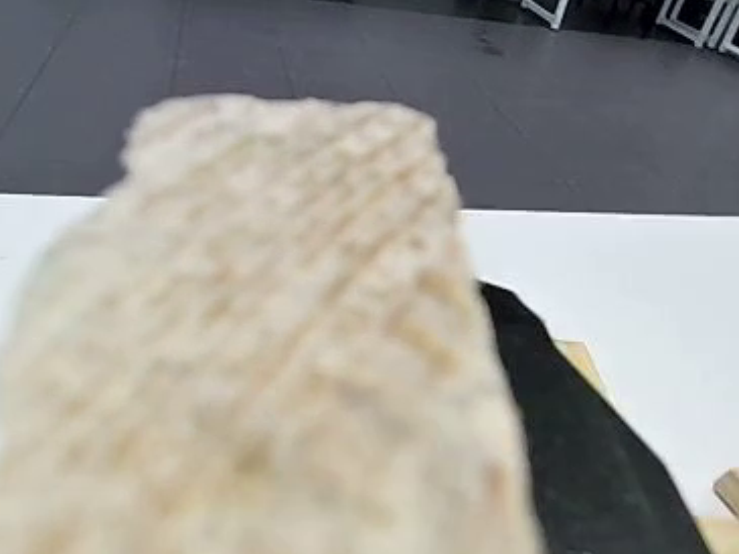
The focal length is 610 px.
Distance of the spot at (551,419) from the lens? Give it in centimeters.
6.2
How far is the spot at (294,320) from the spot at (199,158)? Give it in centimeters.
2.5
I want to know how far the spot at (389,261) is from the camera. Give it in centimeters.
6.5
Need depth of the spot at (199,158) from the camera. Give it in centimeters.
7.4
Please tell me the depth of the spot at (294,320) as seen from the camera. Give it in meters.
0.062
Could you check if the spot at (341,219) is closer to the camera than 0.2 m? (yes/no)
Yes
